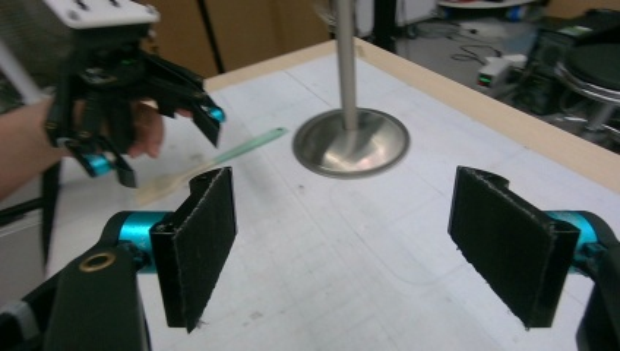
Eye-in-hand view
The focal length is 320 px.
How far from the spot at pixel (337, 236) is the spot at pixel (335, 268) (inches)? 1.3
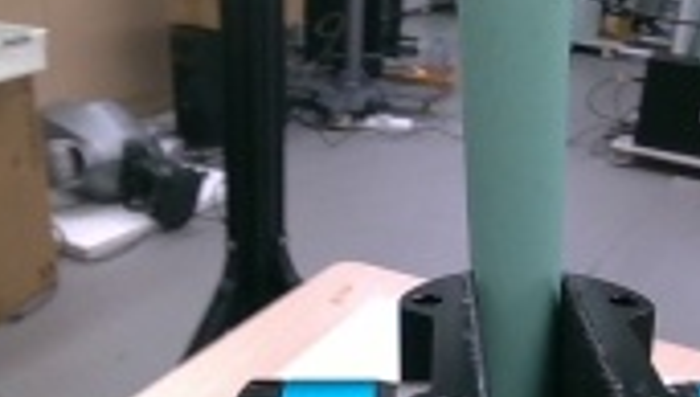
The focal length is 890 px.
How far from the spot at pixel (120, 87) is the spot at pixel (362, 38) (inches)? 45.0
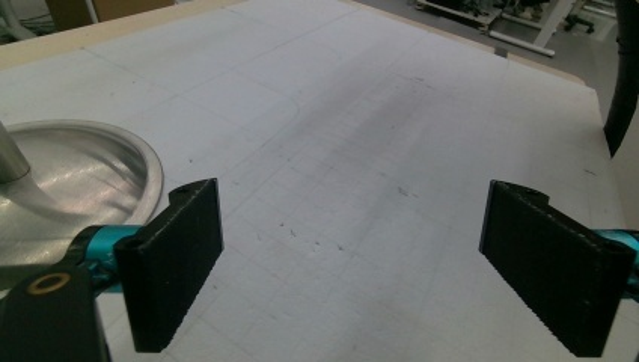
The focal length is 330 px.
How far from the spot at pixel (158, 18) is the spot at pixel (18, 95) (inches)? 8.0
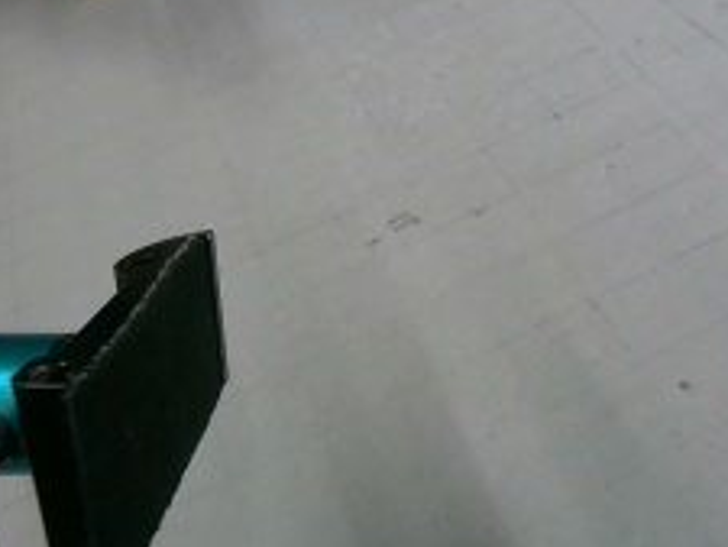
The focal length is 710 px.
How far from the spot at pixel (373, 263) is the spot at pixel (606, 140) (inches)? 2.9
